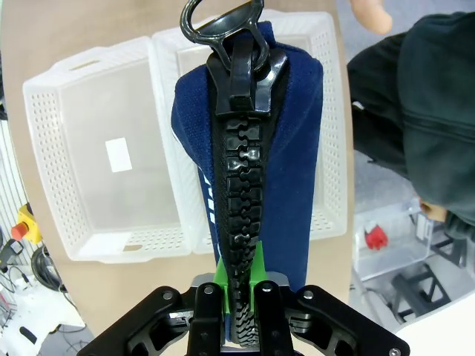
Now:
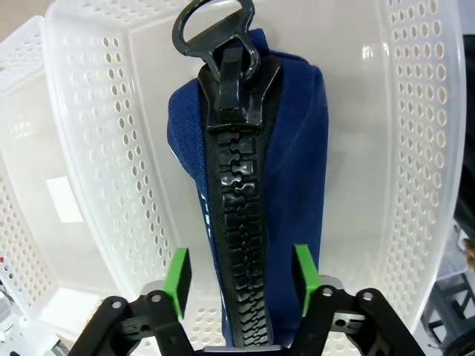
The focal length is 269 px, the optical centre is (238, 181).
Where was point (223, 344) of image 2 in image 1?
hidden
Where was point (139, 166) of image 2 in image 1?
hidden
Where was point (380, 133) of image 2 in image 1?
hidden
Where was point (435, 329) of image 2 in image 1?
[405, 317]
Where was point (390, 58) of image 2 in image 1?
hidden
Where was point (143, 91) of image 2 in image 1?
hidden
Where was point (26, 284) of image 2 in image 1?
[71, 226]
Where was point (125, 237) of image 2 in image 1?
[179, 158]
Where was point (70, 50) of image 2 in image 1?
[162, 57]
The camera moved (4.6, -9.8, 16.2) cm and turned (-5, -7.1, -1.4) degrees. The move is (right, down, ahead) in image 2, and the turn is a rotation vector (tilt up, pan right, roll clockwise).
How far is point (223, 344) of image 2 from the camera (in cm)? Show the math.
Match in image 1: hidden, so can't triangulate
Depth ≈ 20.9 cm
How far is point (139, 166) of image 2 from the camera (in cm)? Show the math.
Match in image 1: hidden, so can't triangulate
Depth ≈ 19.4 cm
